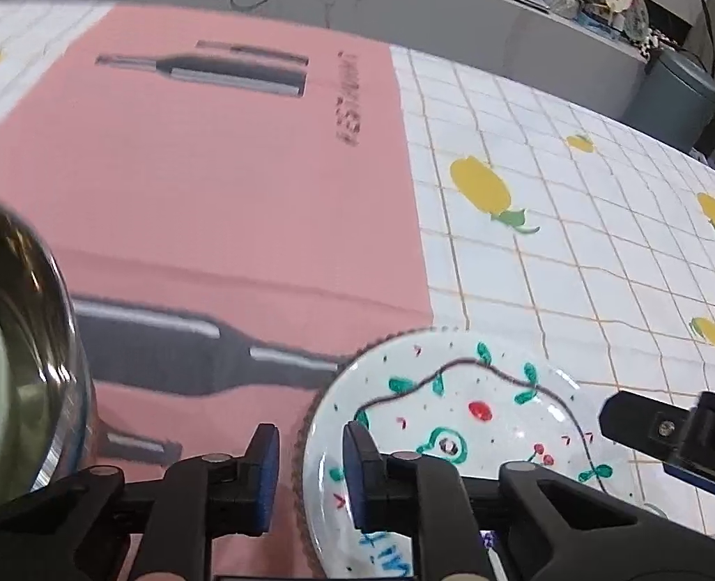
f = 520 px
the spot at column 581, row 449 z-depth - 21.0 cm.
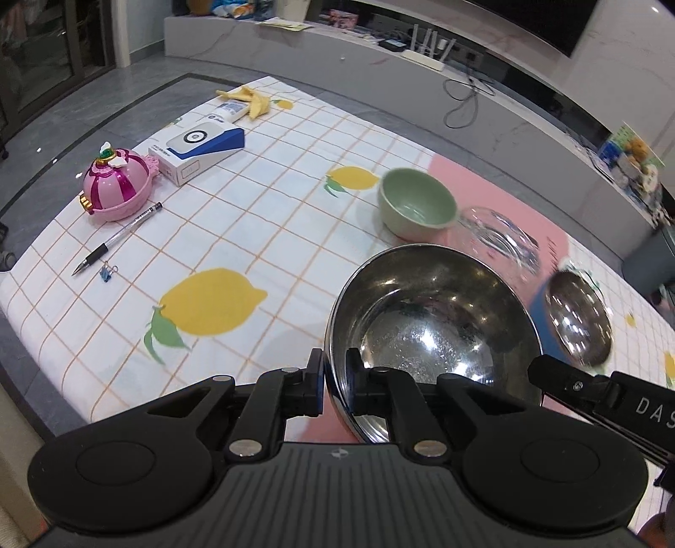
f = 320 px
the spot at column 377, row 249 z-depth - 35.0 cm.
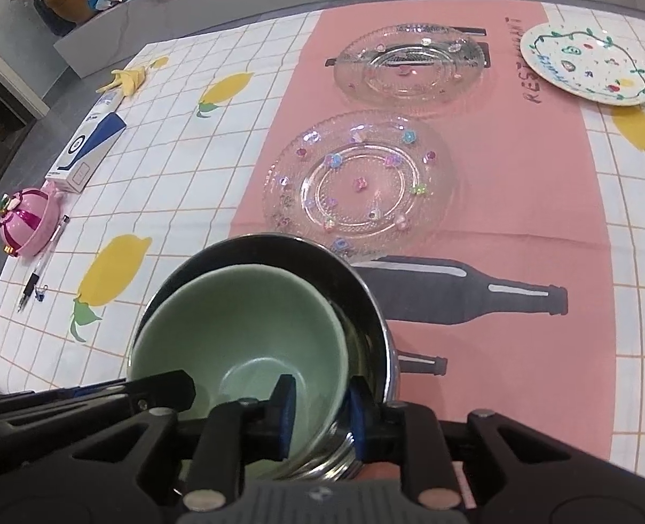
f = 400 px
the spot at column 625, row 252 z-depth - 21.7 cm.
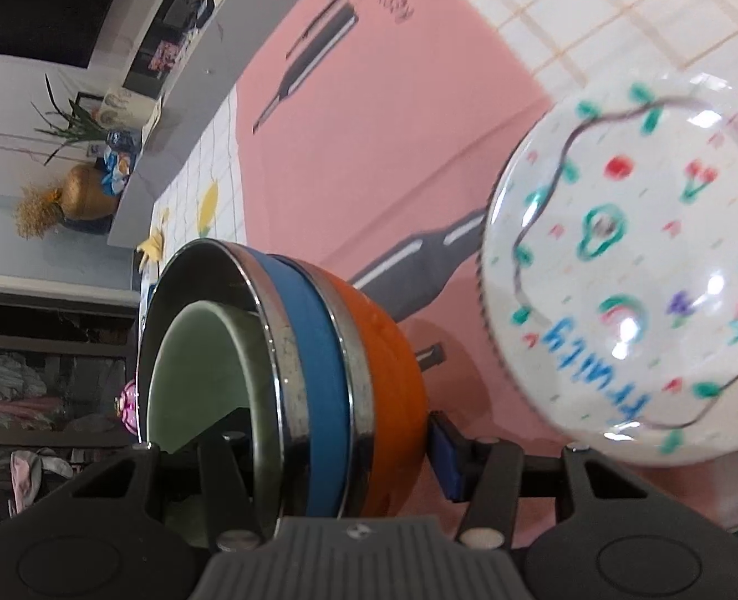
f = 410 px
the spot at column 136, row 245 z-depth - 218.0 cm.
